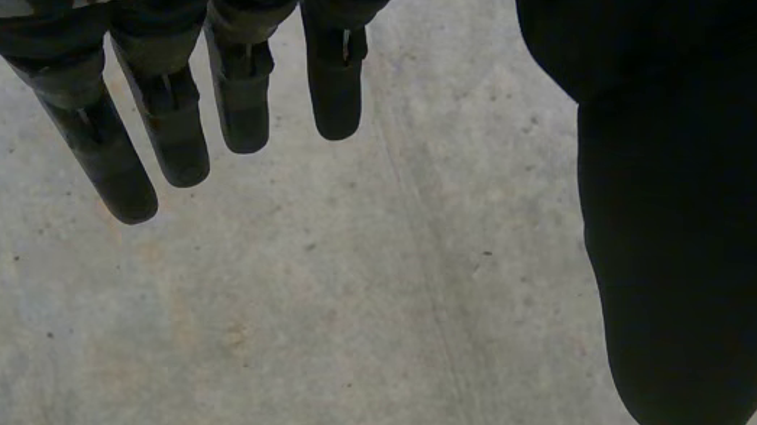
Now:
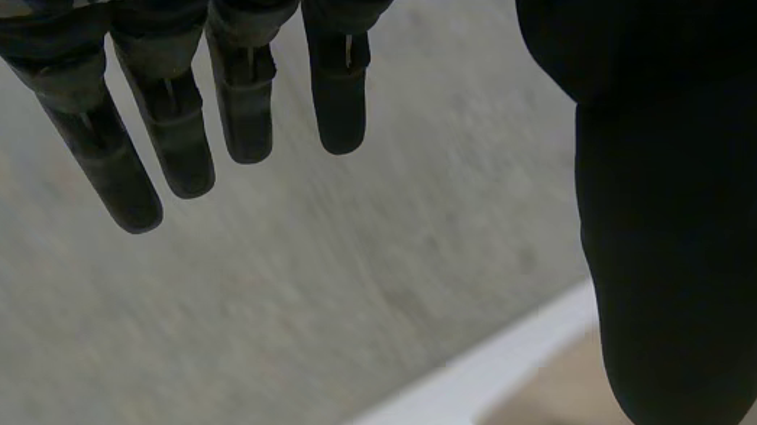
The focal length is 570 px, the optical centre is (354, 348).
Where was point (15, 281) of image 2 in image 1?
out of view
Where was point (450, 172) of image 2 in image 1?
[592, 394]
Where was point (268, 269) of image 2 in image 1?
out of view
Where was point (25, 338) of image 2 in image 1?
out of view
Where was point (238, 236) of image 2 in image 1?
[379, 424]
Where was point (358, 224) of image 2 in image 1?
out of view
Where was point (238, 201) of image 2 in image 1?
[386, 392]
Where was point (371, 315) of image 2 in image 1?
out of view
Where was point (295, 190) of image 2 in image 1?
[441, 389]
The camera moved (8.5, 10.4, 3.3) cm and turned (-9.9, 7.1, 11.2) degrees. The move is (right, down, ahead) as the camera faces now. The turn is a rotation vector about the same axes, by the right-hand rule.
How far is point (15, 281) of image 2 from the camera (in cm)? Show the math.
Match in image 1: out of view, so can't triangulate
Estimated depth ≈ 59.9 cm
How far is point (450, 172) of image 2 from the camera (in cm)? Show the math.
Match in image 1: (592, 394)
Lens distortion: small
With the camera's turn undone = (592, 394) rotated by (9.9, -7.1, -11.2) degrees = (509, 257)
Parallax in y = 257 − 172 = 85 px
Pixels from centre = 257 − 348 = -91 px
Depth = (focal length × move down − pixels from centre × move ahead) / parallax = (570 × 10.4 − (-91) × 3.3) / 85 = (5928 − (-300.3)) / 85 = 6228.3 / 85 = 73.3 cm
